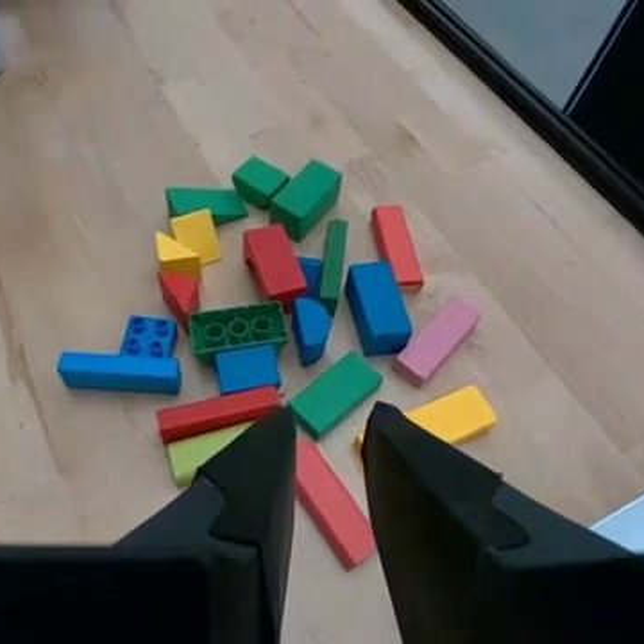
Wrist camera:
Which is safer from a crop that removes the top part of the photo, the pink bar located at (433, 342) or the long green block located at (188, 199)?
The pink bar
If the pink bar were mistakenly moved to exactly where the long green block located at (188, 199) is, would it shift to the left or right?
Left
To nudge the pink bar with the gripper, which way should the gripper head, left or right, from the camera's view?
Right
From the camera's view, does putting your hand on the left side of the stray blue block located at (374, 296) and pushing move the stray blue block located at (374, 296) toward the long green block located at (188, 199)?
No
With a gradient filter shading the lower part of the frame, which of the pink bar or the long green block located at (188, 199) receives heavier shading?
The pink bar
